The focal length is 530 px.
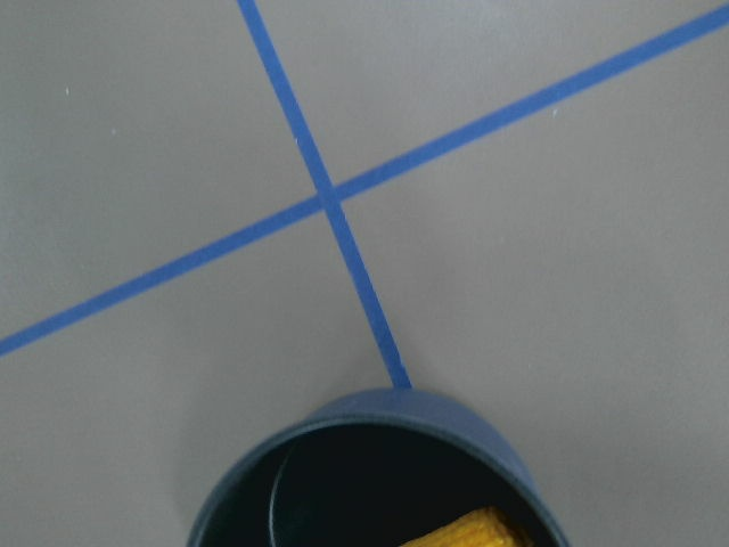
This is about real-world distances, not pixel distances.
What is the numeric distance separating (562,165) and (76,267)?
302mm

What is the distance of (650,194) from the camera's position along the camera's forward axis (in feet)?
0.912

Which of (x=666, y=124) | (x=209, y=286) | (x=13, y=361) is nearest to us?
(x=666, y=124)

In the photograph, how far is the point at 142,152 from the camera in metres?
0.330

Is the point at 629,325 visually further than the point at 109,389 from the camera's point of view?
No

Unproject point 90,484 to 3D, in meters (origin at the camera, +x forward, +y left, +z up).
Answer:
(0.334, 0.175, -0.136)

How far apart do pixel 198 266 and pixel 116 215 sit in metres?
0.065

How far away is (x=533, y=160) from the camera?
28.9 cm

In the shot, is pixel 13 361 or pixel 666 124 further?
pixel 13 361

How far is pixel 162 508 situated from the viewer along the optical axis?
1.066 ft

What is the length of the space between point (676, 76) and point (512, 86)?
8.4cm

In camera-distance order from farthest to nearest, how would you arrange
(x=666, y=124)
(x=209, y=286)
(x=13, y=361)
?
1. (x=13, y=361)
2. (x=209, y=286)
3. (x=666, y=124)

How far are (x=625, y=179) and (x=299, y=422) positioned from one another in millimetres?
221

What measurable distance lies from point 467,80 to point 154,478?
304 mm

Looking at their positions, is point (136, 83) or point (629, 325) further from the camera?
point (136, 83)

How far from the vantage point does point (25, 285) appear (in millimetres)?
344

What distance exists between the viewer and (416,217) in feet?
0.983

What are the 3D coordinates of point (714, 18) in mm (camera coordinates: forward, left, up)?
(274, -184, 133)

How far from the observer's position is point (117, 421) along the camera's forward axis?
0.331m

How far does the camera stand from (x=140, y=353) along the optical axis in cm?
32.9

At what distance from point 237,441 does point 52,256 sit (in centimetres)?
17.0

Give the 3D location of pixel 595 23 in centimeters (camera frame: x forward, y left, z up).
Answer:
(28.4, -12.5, 13.4)

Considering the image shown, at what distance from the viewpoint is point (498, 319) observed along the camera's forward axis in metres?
0.291
